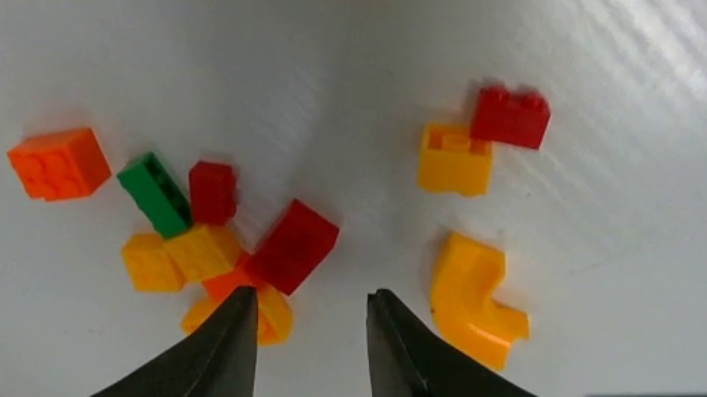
1. Please estimate how far the square red brick at x=295, y=245 lies ahead of the gripper tips along its pointing axis. [cm] Just the number.
1.9
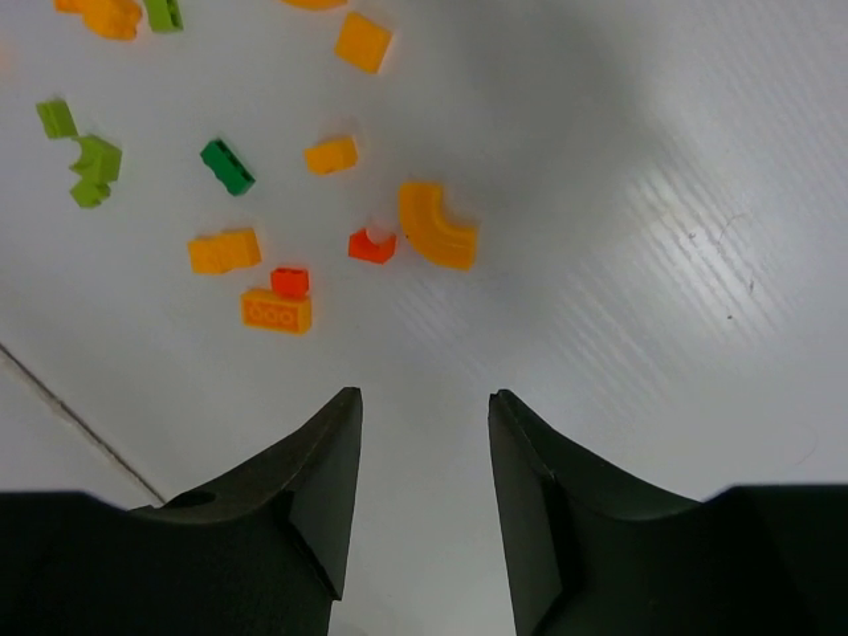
2. Please estimate how far the orange curved brick at x=437, y=225 lies ahead of the gripper tips along its pointing axis. [cm] Just the number.
9.0
